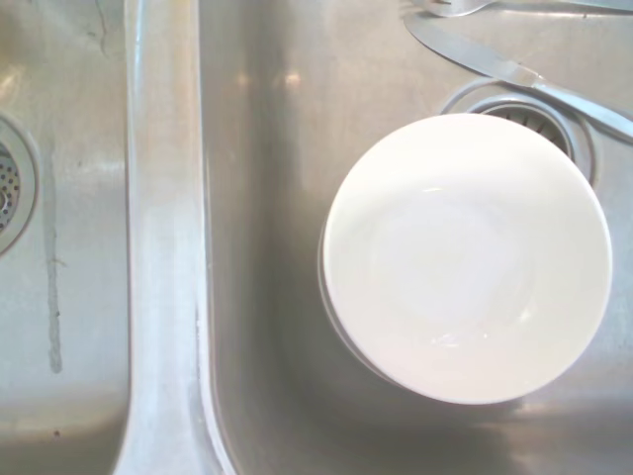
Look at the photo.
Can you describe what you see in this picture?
A double stainless steel sink seen from above, with round white dishware and some metal cutlery in the right basin.
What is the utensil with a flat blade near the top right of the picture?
A metal knife
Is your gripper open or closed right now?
I can't tell, because the gripper isn't visible in this picture.
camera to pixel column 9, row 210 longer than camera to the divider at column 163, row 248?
Yes.
